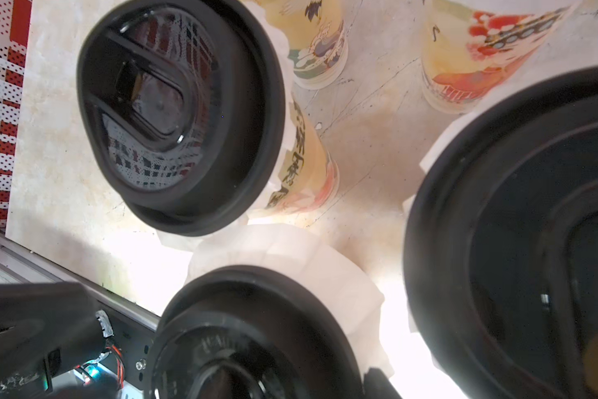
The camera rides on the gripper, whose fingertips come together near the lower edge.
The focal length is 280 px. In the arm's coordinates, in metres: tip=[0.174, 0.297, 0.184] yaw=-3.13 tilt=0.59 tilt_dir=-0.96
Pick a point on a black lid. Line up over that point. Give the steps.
Black lid: pixel (181, 84)
Going straight down, the gripper lands at: (296, 395)
Offset right in the picture ≈ -0.039 m
Offset up in the picture ≈ 0.100 m
Picture right, in the arm's axes = (cos(yaw), sin(yaw)) = (cos(-3.13), sin(-3.13)) = (-1.000, -0.012)
Picture up, in the arm's axes = (-sin(yaw), cos(yaw)) = (0.012, -1.000)
Move = offset right · picture right + offset up · picture up = -0.039 · (-1.000, -0.012) + 0.100 · (0.012, -1.000) = (0.040, -0.100) m
Goal = tip + move = (0.174, 0.297) + (0.040, -0.100) = (0.214, 0.197) m
Length of the move = √(0.040² + (-0.100)²) = 0.108 m
Already lined up (within 0.02 m)? 0.108 ≥ 0.02, so no
